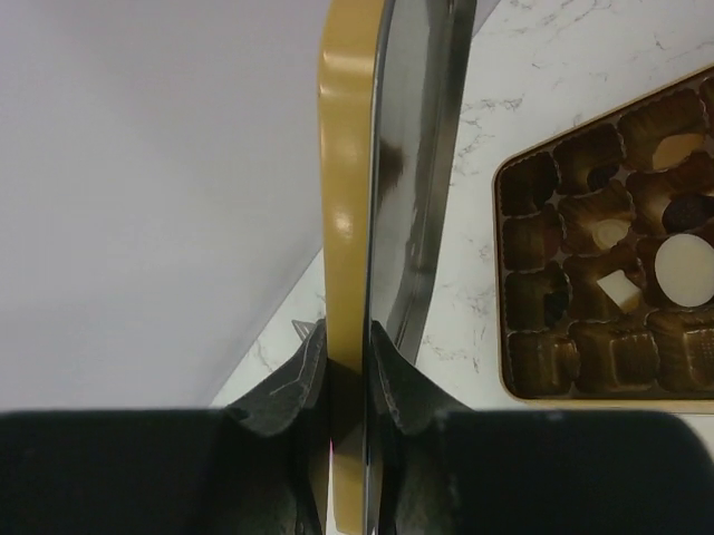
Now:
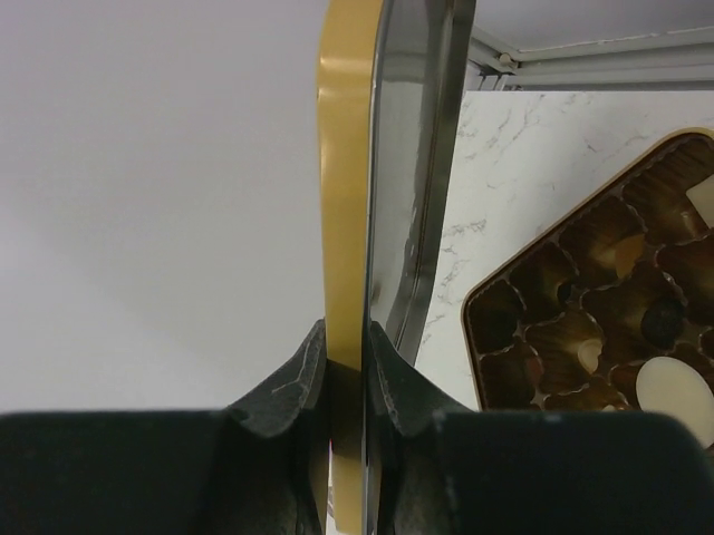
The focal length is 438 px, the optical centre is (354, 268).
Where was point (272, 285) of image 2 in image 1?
[282, 121]
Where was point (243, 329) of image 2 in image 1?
[243, 160]
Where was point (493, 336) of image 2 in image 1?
[521, 202]
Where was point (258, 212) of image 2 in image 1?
[286, 34]
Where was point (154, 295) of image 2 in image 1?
[158, 101]
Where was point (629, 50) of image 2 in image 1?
out of view
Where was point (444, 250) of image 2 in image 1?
[468, 122]
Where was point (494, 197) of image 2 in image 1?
[537, 78]
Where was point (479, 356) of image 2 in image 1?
[503, 217]
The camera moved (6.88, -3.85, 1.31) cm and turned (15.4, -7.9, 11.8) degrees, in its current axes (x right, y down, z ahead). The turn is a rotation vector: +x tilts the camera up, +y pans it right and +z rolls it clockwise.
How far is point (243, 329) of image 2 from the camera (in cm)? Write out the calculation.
Match in image 1: (243, 160)
Lens distortion: small
With the camera's turn undone = (243, 160) rotated by (-15.4, 7.9, -11.8) degrees = (300, 298)
Shift in x = 300 − 243 = 57 px
Pixels from centre = 300 − 354 = -54 px
Depth = (focal length × move right − pixels from centre × move ahead) ÷ shift = (438 × 6.88 − (-54) × 1.31) ÷ 57 = (3013.44 − (-70.74)) ÷ 57 = 3084.18 ÷ 57 = 54.1 cm
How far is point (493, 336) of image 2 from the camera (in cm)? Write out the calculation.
Match in image 1: (521, 202)
Lens distortion: small
With the camera's turn undone = (521, 202) rotated by (-15.4, 7.9, -11.8) degrees = (585, 278)
Shift in x = 585 − 493 = 92 px
Pixels from centre = 585 − 354 = 231 px
Depth = (focal length × move right − pixels from centre × move ahead) ÷ shift = (438 × 6.88 − 231 × 1.31) ÷ 92 = (3013.44 − 302.61) ÷ 92 = 2710.83 ÷ 92 = 29.5 cm
